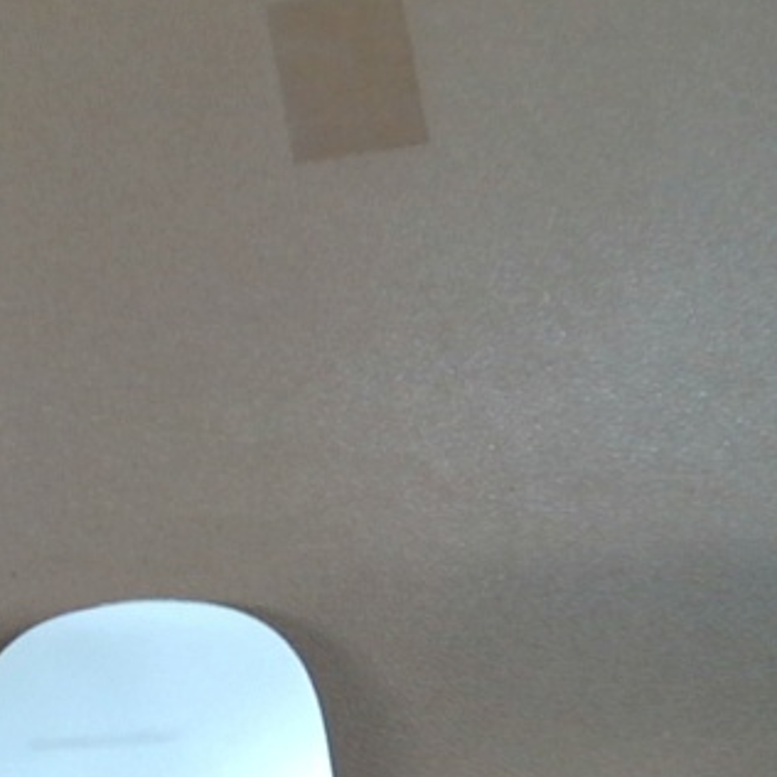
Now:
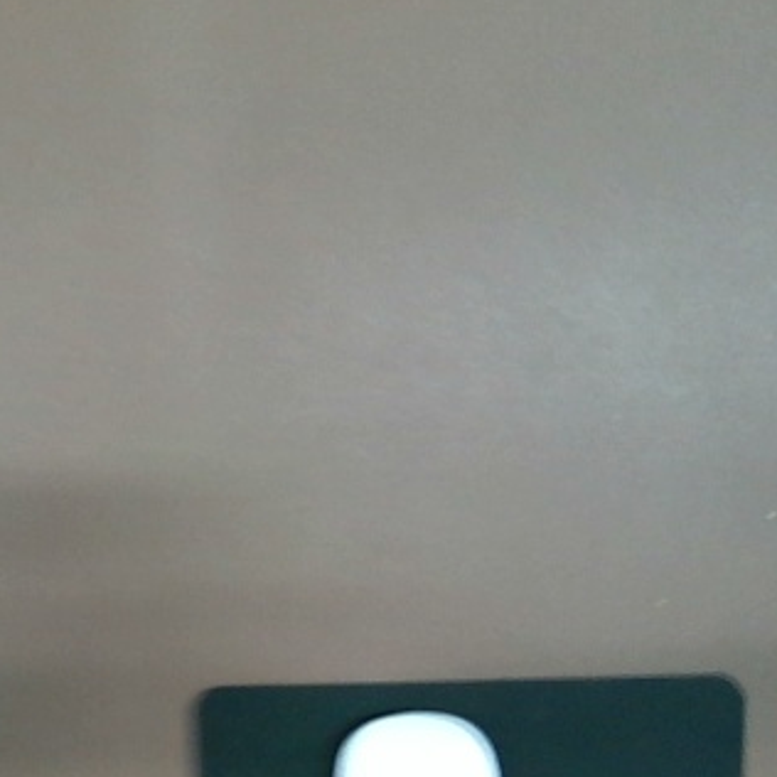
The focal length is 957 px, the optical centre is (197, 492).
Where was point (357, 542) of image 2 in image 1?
out of view
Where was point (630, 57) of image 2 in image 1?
out of view
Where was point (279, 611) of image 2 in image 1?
out of view
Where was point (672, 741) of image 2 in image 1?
out of view
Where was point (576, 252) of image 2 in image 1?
out of view
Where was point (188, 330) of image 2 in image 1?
out of view
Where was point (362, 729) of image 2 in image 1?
out of view
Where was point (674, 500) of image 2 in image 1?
out of view
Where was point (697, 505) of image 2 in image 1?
out of view
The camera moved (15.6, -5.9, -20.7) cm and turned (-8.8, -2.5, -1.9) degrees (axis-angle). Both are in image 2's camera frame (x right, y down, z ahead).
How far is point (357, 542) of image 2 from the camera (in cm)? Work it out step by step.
In image 1: out of view, so can't triangulate
Depth ≈ 35.4 cm
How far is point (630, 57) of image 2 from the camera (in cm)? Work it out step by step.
In image 1: out of view, so can't triangulate
Depth ≈ 33.2 cm
